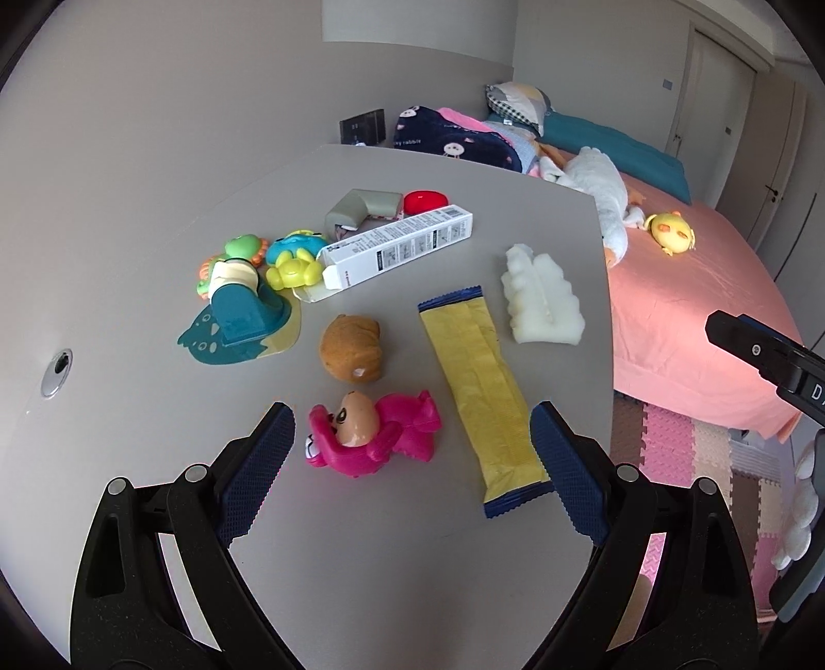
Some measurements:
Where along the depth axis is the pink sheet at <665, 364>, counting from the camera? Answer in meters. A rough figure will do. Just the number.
0.81

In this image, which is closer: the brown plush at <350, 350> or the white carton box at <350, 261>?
brown plush

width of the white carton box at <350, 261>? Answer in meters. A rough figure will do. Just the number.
0.04

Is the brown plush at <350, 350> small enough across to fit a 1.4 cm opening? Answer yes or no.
no

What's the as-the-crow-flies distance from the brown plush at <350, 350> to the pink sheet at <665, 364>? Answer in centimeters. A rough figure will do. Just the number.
109

